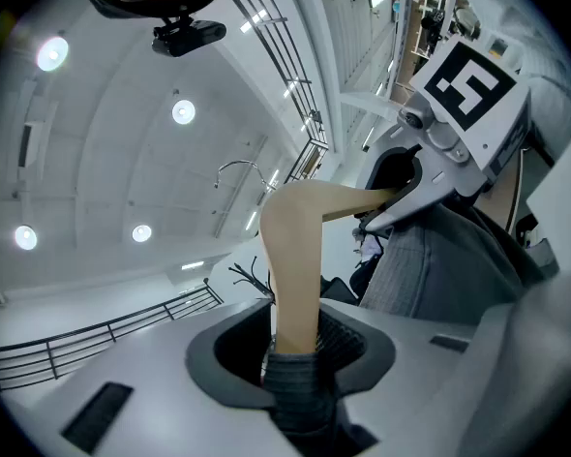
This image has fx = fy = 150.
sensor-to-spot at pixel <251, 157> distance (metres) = 5.78
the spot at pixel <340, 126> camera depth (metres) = 2.82
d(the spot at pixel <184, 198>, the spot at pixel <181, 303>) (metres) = 3.35
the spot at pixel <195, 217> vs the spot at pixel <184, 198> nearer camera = spot at pixel <184, 198>
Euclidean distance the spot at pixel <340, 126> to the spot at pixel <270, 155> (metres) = 4.28
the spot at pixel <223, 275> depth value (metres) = 3.84
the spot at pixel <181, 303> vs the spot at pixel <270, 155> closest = spot at pixel <181, 303>
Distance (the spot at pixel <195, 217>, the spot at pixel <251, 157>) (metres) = 3.36
